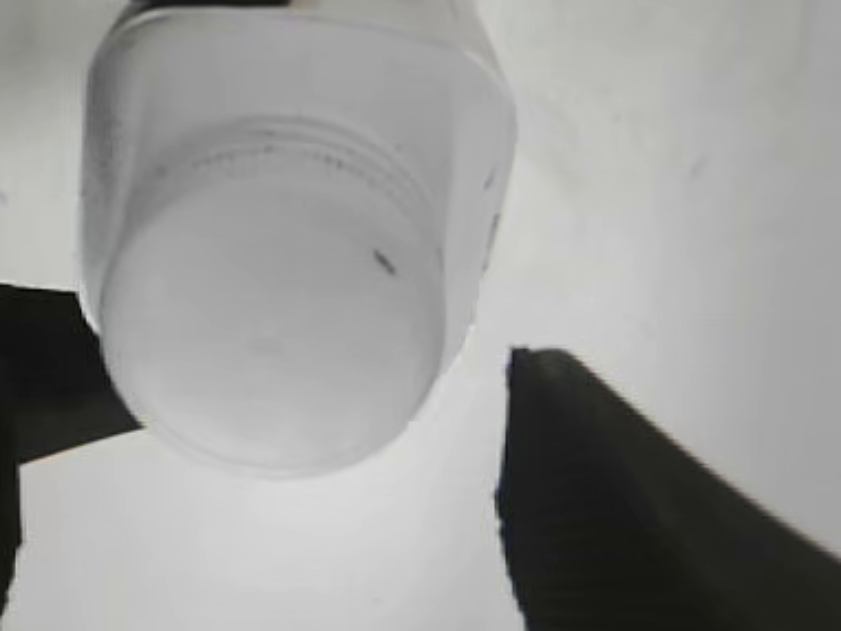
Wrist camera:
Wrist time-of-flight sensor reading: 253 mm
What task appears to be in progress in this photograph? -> Grasping or handling a container
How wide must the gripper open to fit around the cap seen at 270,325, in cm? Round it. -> 4 cm
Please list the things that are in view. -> In view are a pale container with a round white end, two dark gripper fingers and a whitish surface.
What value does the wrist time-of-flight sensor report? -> The wrist time-of-flight sensor reports 253 mm.
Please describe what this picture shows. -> A pale, translucent container with a round white end facing the camera is seen between two dark gripper fingers against a whitish surface.
